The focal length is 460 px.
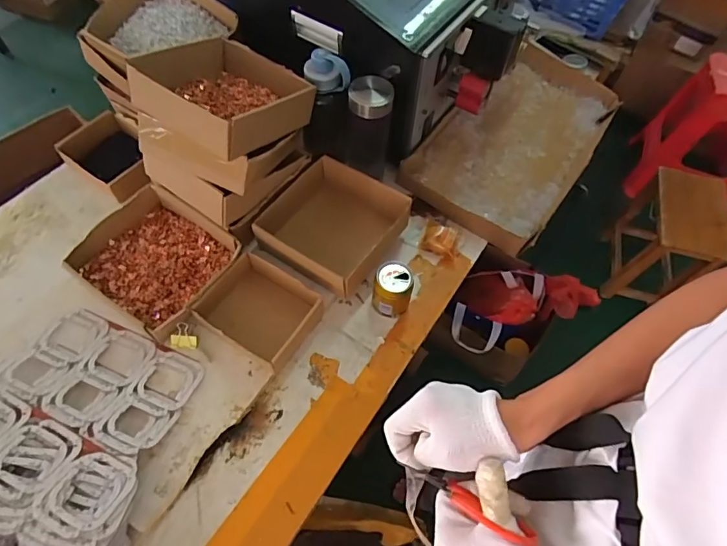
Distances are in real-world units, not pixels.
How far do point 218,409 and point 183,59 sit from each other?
0.544 metres

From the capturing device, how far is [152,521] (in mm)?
607

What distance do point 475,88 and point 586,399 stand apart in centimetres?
62.2

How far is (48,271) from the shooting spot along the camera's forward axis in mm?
775

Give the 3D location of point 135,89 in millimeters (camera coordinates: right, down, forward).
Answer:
(-328, -264, 666)

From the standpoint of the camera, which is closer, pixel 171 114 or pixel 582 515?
pixel 582 515

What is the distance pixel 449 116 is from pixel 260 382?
61.6 centimetres

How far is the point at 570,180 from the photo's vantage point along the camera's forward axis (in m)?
0.920

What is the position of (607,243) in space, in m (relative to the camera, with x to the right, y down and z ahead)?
(0.865, -0.105, 1.647)

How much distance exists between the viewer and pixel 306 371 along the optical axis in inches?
28.91

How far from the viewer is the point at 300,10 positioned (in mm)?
741

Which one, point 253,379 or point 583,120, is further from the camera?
point 583,120

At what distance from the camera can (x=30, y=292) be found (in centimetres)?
75.3

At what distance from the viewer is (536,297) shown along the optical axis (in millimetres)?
1233

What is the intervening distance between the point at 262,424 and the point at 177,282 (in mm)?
268

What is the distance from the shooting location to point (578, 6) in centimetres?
107.8

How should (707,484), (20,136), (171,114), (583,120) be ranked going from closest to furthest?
(707,484) < (171,114) < (583,120) < (20,136)

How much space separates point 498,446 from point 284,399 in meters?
0.409

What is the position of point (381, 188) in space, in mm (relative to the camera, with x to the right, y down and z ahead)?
(31, -148, 815)

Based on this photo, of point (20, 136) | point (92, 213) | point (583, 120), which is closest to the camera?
point (92, 213)

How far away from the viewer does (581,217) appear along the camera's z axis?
5.265 ft

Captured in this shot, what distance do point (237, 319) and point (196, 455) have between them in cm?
19.8

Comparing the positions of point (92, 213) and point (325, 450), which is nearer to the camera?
point (325, 450)
